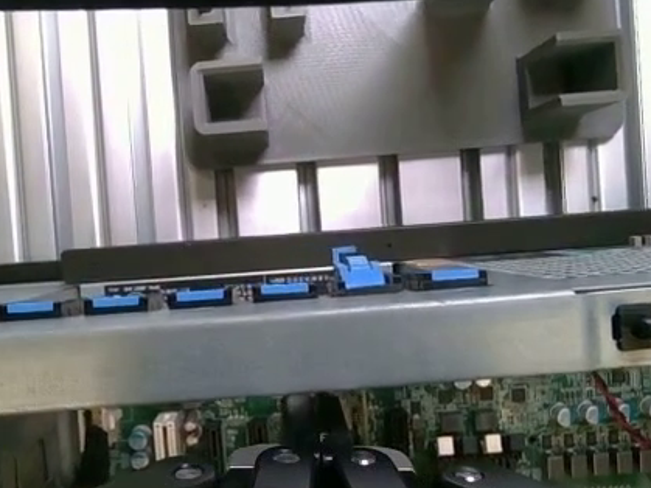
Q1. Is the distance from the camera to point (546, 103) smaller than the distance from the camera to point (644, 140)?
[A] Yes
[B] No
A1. A

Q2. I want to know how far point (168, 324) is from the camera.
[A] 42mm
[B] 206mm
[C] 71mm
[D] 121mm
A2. D

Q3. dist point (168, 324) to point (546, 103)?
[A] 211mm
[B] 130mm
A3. A

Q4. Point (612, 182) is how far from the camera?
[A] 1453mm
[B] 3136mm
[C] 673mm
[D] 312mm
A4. D

